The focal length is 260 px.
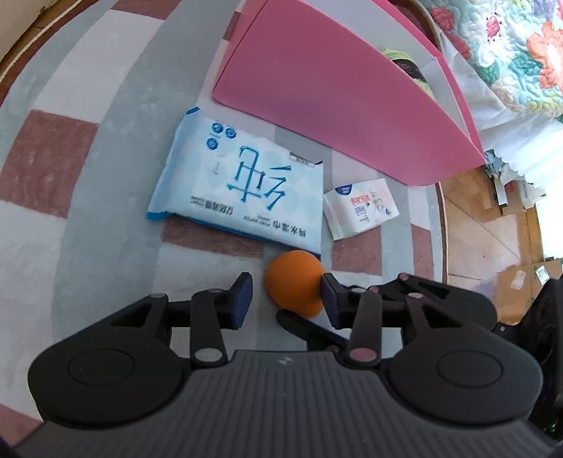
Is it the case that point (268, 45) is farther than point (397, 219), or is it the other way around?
point (397, 219)

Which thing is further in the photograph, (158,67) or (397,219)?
(397,219)

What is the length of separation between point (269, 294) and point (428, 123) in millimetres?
190

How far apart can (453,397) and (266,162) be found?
168 millimetres

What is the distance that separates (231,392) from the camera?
0.155 ft

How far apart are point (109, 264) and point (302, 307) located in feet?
0.401

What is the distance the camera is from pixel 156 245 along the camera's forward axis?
5.73 inches

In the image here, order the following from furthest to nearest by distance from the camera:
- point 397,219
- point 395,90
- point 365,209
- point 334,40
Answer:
point 397,219 > point 365,209 > point 395,90 > point 334,40

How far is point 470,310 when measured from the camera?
0.140 metres

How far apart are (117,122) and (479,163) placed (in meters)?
0.350

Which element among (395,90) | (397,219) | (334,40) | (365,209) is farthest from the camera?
(397,219)

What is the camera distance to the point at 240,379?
52 millimetres

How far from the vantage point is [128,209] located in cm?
14.1

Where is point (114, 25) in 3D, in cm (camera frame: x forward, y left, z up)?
(15.3, 15.5, 17.5)

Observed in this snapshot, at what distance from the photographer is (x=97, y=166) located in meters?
0.134

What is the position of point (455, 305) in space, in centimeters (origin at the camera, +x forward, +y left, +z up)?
(14.7, -12.0, -6.2)

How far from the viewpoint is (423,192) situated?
33.9 centimetres

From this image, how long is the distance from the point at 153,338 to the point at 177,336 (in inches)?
3.53

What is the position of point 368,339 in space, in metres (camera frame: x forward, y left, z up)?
(0.064, -0.023, -0.034)

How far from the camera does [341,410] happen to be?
0.042 meters

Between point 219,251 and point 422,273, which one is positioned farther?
point 422,273

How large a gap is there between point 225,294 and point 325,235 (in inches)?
4.99

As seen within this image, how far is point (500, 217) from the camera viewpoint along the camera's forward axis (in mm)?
682
